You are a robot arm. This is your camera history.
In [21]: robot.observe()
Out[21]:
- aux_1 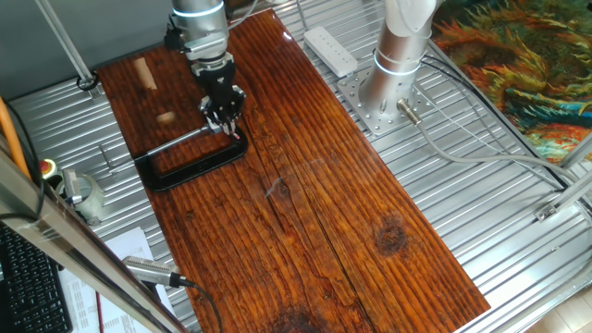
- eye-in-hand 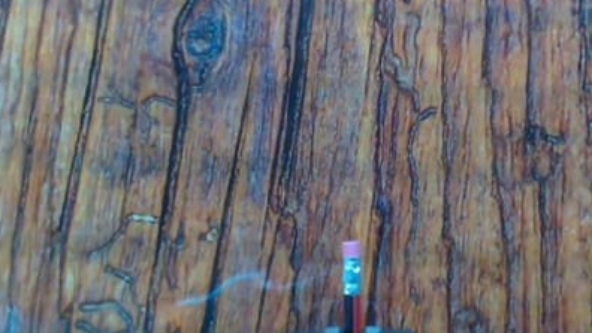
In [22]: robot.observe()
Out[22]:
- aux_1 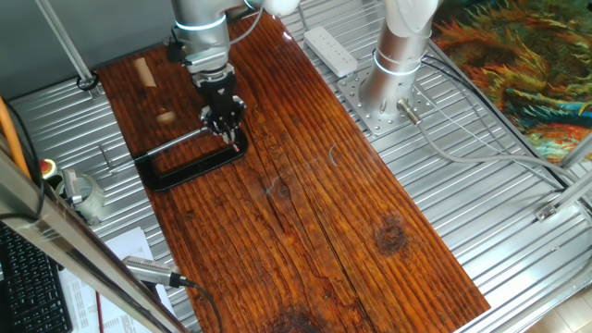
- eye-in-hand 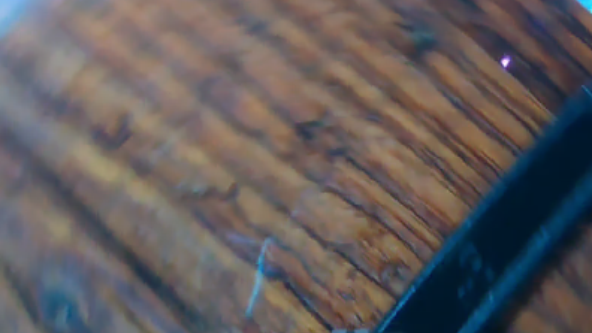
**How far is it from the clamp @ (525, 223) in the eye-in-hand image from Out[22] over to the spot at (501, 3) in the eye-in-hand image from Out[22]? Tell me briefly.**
Straight line: 12.6 centimetres.

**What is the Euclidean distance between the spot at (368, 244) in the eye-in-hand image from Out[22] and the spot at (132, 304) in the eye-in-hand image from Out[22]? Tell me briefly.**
I get 13.6 centimetres.

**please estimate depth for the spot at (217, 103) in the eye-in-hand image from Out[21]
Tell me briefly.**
Around 33.1 centimetres.

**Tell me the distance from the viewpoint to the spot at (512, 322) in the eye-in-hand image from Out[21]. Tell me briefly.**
About 31.1 centimetres from the camera.

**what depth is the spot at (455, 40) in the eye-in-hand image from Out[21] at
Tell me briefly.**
Roughly 32.7 centimetres.

